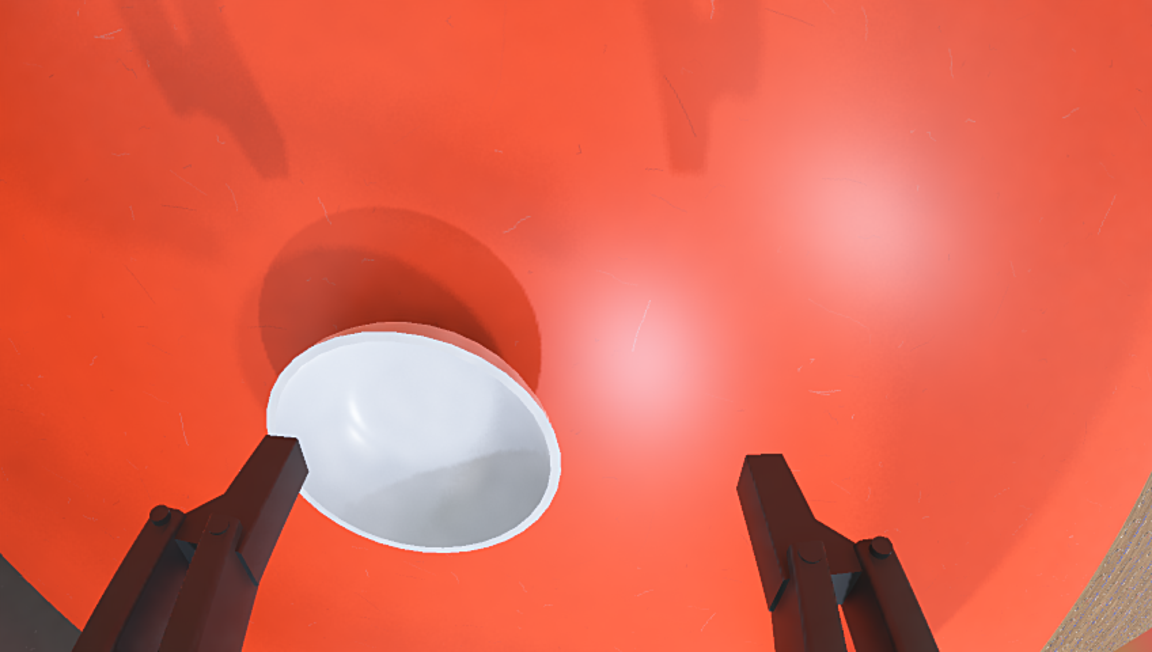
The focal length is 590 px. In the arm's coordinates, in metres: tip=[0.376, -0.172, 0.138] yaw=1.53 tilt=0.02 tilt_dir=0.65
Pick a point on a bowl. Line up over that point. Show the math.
Bowl: pixel (417, 438)
Going straight down, the gripper lands at: (530, 314)
Offset right in the picture ≈ -0.040 m
Offset up in the picture ≈ -0.049 m
Picture right, in the arm's axes = (cos(yaw), sin(yaw)) = (cos(1.53), sin(1.53)) = (0.041, 0.999)
Picture up, in the arm's axes = (-sin(yaw), cos(yaw)) = (-0.999, 0.041)
Move = offset right · picture right + offset up · picture up = -0.040 · (0.041, 0.999) + (-0.049) · (-0.999, 0.041) = (0.047, -0.042) m
Goal = tip + move = (0.376, -0.172) + (0.047, -0.042) = (0.423, -0.214) m
Length of the move = √(0.047² + (-0.042)²) = 0.063 m
Already lined up (within 0.02 m)? 0.063 ≥ 0.02, so no
